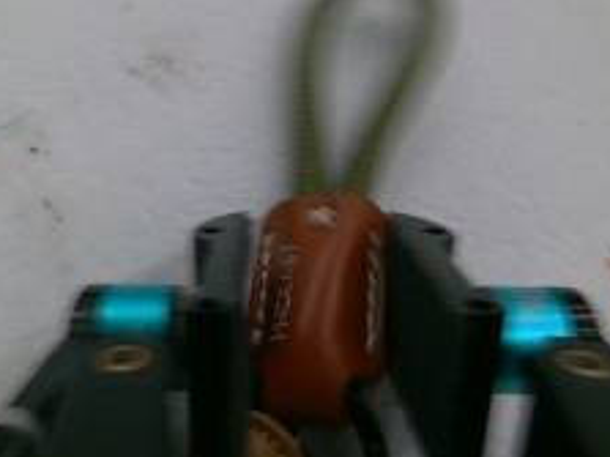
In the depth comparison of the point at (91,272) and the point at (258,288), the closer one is the point at (258,288).
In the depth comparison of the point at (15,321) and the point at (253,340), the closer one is the point at (253,340).
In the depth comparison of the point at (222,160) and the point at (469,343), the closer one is the point at (469,343).
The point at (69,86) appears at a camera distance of 13.2 cm.
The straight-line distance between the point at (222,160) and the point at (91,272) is 3.6 cm.
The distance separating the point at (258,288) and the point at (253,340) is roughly 0.8 cm.
